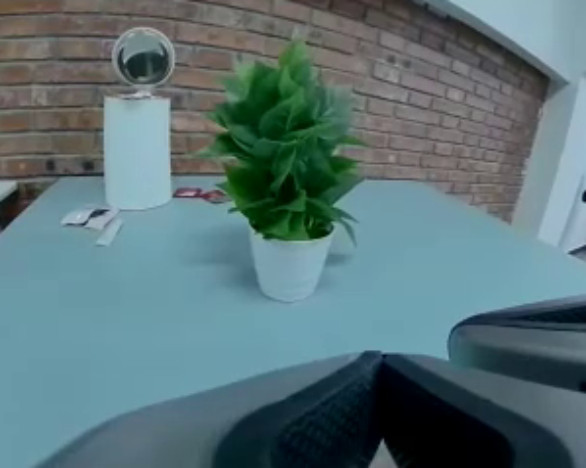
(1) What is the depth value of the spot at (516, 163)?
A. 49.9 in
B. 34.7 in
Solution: A
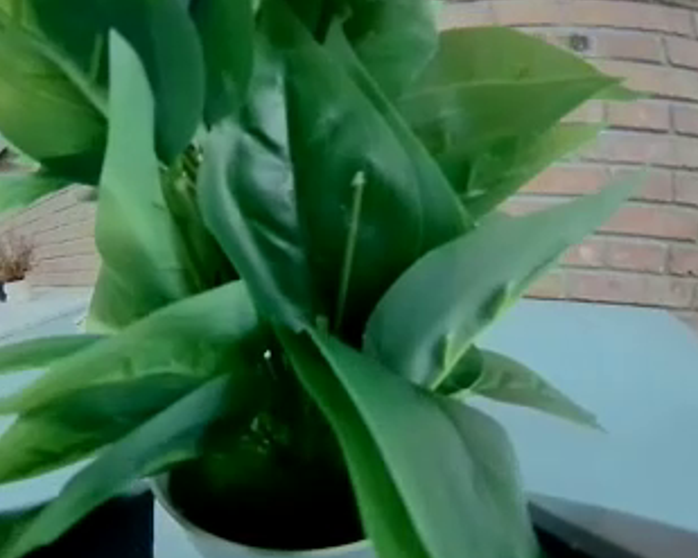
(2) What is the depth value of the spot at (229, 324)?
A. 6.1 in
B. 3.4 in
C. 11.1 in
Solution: B
